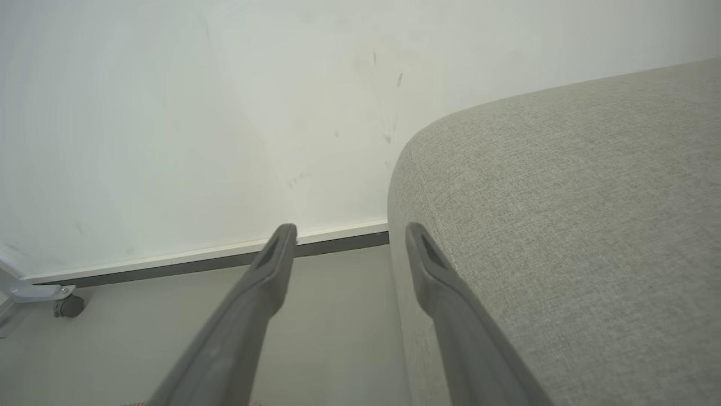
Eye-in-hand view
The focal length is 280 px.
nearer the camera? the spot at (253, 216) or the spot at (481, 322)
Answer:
the spot at (481, 322)
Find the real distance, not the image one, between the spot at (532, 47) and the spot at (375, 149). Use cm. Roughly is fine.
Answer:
approximately 27 cm
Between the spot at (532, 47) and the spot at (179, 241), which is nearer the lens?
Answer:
the spot at (532, 47)
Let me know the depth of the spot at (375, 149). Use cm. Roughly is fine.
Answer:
approximately 49 cm
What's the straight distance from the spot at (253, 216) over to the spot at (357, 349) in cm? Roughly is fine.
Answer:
approximately 35 cm
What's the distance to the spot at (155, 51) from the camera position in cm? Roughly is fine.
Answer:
approximately 41 cm
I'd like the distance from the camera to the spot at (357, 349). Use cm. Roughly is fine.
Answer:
approximately 48 cm
